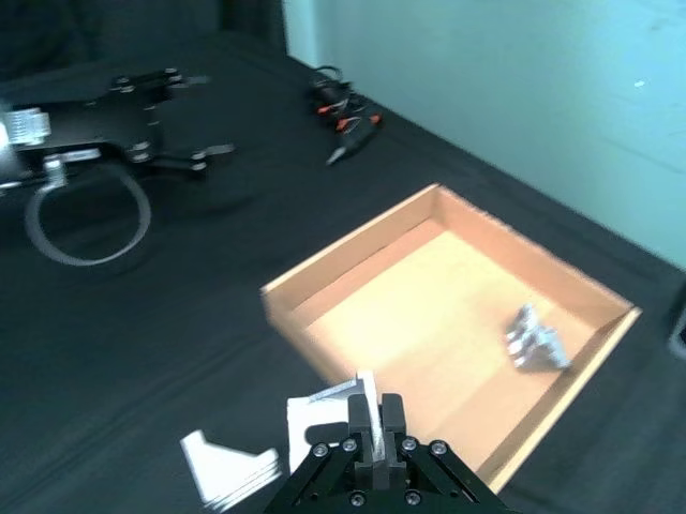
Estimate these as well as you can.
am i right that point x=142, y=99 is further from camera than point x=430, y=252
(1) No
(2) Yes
1
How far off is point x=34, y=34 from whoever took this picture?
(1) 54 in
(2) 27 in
2
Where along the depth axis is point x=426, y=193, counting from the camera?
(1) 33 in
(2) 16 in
2
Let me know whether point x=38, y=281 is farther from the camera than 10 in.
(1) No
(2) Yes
2
